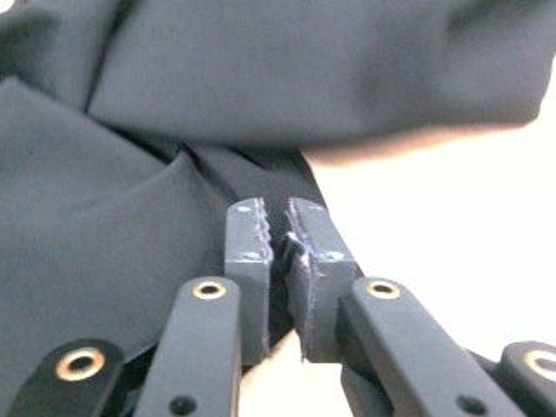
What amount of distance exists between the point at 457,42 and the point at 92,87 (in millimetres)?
153

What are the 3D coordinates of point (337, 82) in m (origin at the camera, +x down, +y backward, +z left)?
(-0.050, -0.152, -0.023)

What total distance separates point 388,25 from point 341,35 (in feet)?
0.058

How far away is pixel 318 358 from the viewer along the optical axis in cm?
8.3

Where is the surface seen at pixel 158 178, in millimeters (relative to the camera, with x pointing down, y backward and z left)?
(-13, -156, 51)

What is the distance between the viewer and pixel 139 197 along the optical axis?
0.496 ft

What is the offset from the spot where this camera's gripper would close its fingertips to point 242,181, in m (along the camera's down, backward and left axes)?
(-0.018, -0.043, 0.013)

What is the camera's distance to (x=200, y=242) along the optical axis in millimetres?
149

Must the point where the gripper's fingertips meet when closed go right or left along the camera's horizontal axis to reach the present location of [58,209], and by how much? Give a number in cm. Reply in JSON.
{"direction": "left", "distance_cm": 9.1}

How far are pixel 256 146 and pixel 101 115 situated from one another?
71 millimetres

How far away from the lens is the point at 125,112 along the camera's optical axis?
0.522ft

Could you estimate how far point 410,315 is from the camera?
6.6cm

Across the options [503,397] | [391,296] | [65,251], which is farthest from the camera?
[65,251]

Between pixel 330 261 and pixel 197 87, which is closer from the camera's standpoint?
pixel 330 261

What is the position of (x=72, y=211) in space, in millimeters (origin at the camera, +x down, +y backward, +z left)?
(1, -150, 86)

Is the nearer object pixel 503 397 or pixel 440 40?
pixel 503 397

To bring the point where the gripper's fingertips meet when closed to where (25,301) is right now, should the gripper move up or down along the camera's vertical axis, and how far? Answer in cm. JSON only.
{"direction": "down", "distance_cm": 2.9}

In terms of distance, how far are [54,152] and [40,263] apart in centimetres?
5.0

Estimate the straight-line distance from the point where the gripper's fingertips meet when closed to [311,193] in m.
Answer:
0.046

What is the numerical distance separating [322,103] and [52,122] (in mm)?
116

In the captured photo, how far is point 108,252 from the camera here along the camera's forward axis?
0.140 m

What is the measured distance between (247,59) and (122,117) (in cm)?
5.9

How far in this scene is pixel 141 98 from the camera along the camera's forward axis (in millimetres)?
159

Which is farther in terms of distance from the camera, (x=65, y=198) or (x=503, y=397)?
(x=65, y=198)

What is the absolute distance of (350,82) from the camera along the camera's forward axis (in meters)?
0.152

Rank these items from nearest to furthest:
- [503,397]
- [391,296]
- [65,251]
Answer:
[503,397] < [391,296] < [65,251]

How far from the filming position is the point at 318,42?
0.504 ft
